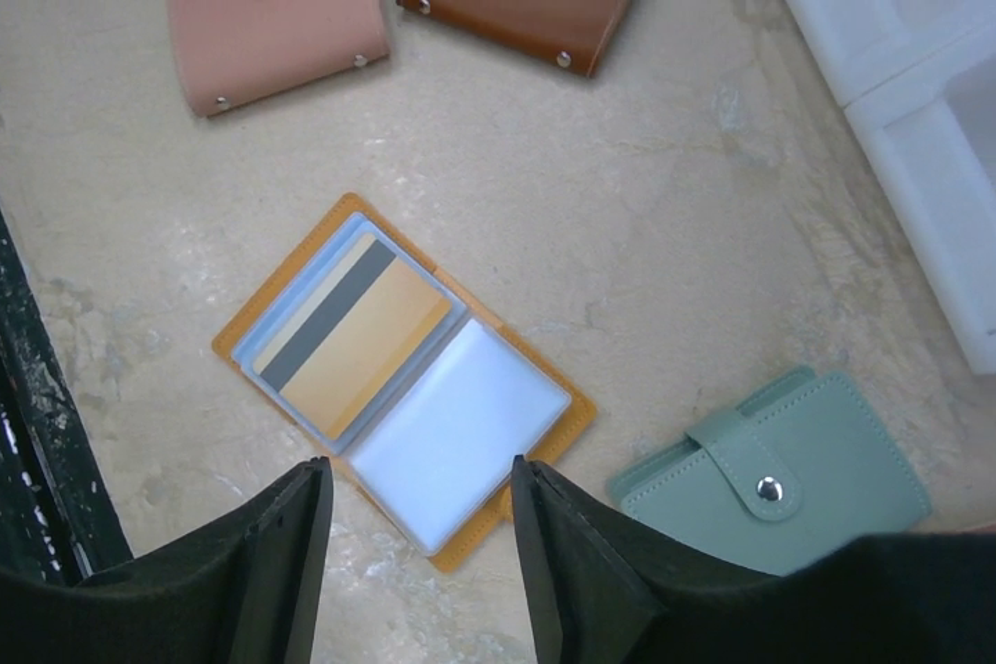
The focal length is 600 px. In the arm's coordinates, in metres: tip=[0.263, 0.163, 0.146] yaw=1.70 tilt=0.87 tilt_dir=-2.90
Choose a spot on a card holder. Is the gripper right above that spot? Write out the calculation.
Card holder: pixel (464, 429)
Going straight down, the gripper lands at: (456, 455)
Offset right in the picture ≈ 0.004 m
Offset up in the picture ≈ 0.012 m
Picture right, in the arm's axes = (cos(yaw), sin(yaw)) = (cos(1.70), sin(1.70)) = (-0.129, 0.992)
Picture up, in the arm's axes = (-sin(yaw), cos(yaw)) = (-0.992, -0.129)
Move = offset right × picture right + offset up × picture up = 0.004 × (-0.129, 0.992) + 0.012 × (-0.992, -0.129) = (-0.012, 0.002) m
New position = tip + move = (0.263, 0.163) + (-0.012, 0.002) = (0.251, 0.165) m
Distance to move = √((-0.012)² + 0.002²) = 0.012 m
Lined up (within 0.02 m)? 0.012 < 0.02, so yes
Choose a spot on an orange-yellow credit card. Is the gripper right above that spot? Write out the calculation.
Orange-yellow credit card: pixel (365, 339)
Going straight down, the gripper lands at: (456, 455)
Offset right in the picture ≈ -0.043 m
Offset up in the picture ≈ 0.053 m
Picture right, in the arm's axes = (cos(yaw), sin(yaw)) = (cos(1.70), sin(1.70)) = (-0.129, 0.992)
Picture up, in the arm's axes = (-sin(yaw), cos(yaw)) = (-0.992, -0.129)
Move = offset right × picture right + offset up × picture up = -0.043 × (-0.129, 0.992) + 0.053 × (-0.992, -0.129) = (-0.047, -0.049) m
New position = tip + move = (0.263, 0.163) + (-0.047, -0.049) = (0.216, 0.114) m
Distance to move = √((-0.047)² + (-0.049)²) = 0.068 m
Lined up (within 0.02 m)? 0.068 ≥ 0.02, so no
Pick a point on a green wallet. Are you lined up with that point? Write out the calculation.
Green wallet: pixel (773, 471)
Going straight down, the gripper lands at: (456, 455)
Offset right in the picture ≈ 0.127 m
Offset up in the picture ≈ -0.004 m
Picture right, in the arm's axes = (cos(yaw), sin(yaw)) = (cos(1.70), sin(1.70)) = (-0.129, 0.992)
Picture up, in the arm's axes = (-sin(yaw), cos(yaw)) = (-0.992, -0.129)
Move = offset right × picture right + offset up × picture up = 0.127 × (-0.129, 0.992) + (-0.004) × (-0.992, -0.129) = (-0.012, 0.127) m
New position = tip + move = (0.263, 0.163) + (-0.012, 0.127) = (0.251, 0.290) m
Distance to move = √((-0.012)² + 0.127²) = 0.128 m
Lined up (within 0.02 m)? 0.128 ≥ 0.02, so no
